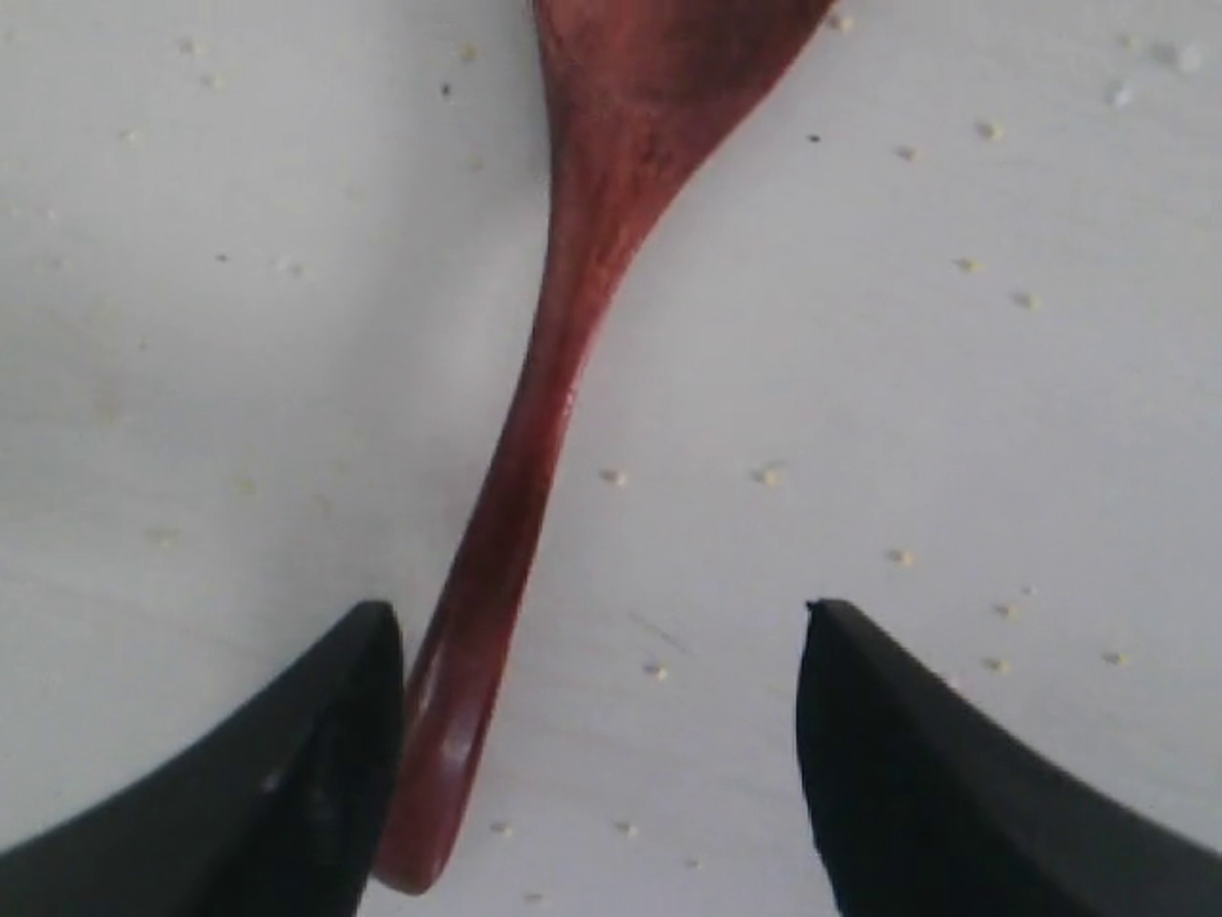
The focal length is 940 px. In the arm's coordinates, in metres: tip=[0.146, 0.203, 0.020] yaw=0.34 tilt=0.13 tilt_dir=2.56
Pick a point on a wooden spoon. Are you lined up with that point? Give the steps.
Wooden spoon: at (652, 81)
Where the gripper would land: (617, 572)
Offset right in the picture ≈ 0.003 m
Offset up in the picture ≈ 0.073 m
Picture right, in the arm's axes = (cos(yaw), sin(yaw)) = (cos(0.34), sin(0.34)) = (0.943, 0.333)
Picture up, in the arm's axes = (-sin(yaw), cos(yaw)) = (-0.333, 0.943)
Move = offset right × picture right + offset up × picture up = 0.003 × (0.943, 0.333) + 0.073 × (-0.333, 0.943) = (-0.021, 0.070) m
Target = tip + move = (0.146, 0.203) + (-0.021, 0.070) = (0.125, 0.273) m
Distance to move = √((-0.021)² + 0.070²) = 0.073 m
Lined up (within 0.02 m)? 0.073 ≥ 0.02, so no
